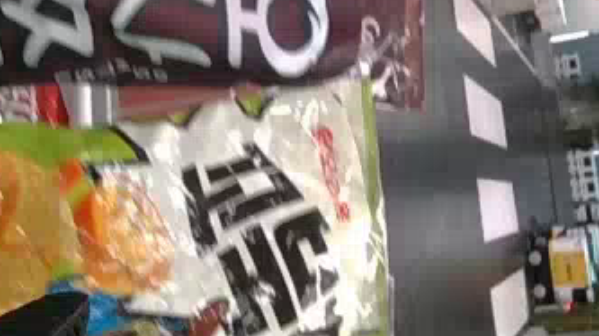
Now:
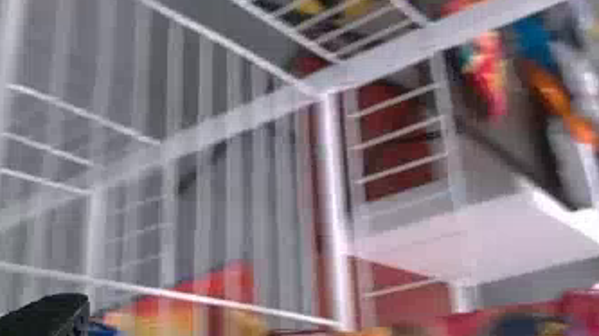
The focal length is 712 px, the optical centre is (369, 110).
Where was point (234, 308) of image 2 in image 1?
out of view
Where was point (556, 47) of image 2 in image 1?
out of view
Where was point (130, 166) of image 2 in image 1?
out of view
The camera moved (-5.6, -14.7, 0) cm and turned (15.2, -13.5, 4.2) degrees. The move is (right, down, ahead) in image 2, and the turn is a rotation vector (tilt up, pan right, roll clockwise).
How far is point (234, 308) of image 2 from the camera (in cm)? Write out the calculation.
In image 1: out of view, so can't triangulate
Depth by eye ≈ 38.1 cm
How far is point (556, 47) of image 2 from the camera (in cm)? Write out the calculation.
In image 1: out of view, so can't triangulate
Depth by eye ≈ 165.9 cm
